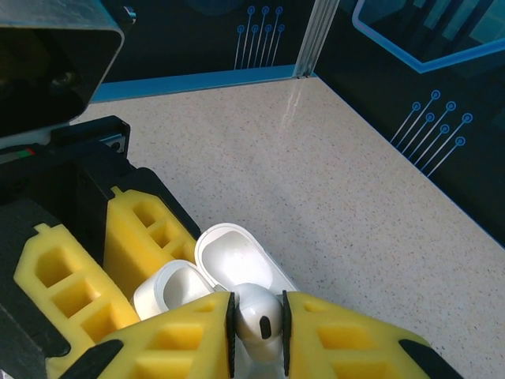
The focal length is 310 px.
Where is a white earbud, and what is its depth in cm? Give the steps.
Location: (258, 311)
Edge pixels: (257, 285), (261, 361)
Size in pixels = sqrt((261 - 257)^2 + (361 - 285)^2) = 76 px
True size ≈ 2.1 cm
Distance = focal length * true size / size in pixels = 310 * 2.1 / 76 = 8.6 cm
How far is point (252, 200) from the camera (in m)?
0.48
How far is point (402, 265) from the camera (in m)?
0.46
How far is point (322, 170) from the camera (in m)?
0.57
